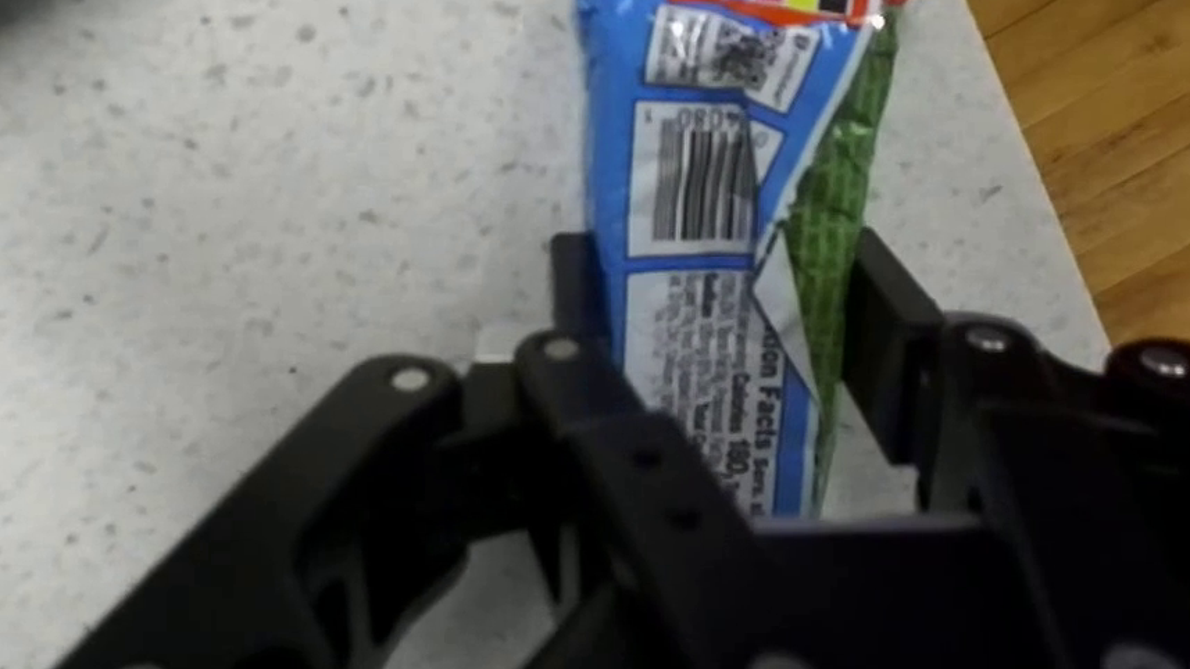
What is the depth value of the barcode located at (704, 210)? Roughly is fine. 14 cm
